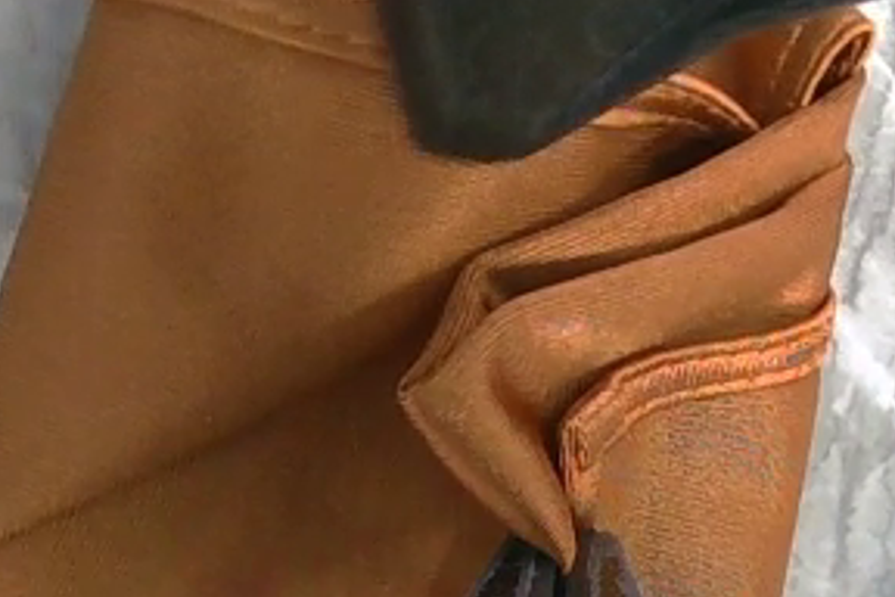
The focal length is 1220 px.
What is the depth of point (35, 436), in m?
0.133
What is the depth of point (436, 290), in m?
0.138
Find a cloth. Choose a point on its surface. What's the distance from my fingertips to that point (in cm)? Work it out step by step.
Where the fingertips would meet: at (572, 557), depth ~ 14.9 cm
Cloth: at (302, 359), depth ~ 13.7 cm
Forward = object depth - fingertip depth = 13.7 - 14.9 = -1.2 cm
Right of the fingertips ~ -3.0 cm
Down from the fingertips ~ -2.4 cm
Straight-line distance = sqrt(forward**2 + right**2 + down**2) = sqrt((-1.2)**2 + (-3.0)**2 + (-2.4)**2) = 4.0 cm
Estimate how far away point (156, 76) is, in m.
0.130
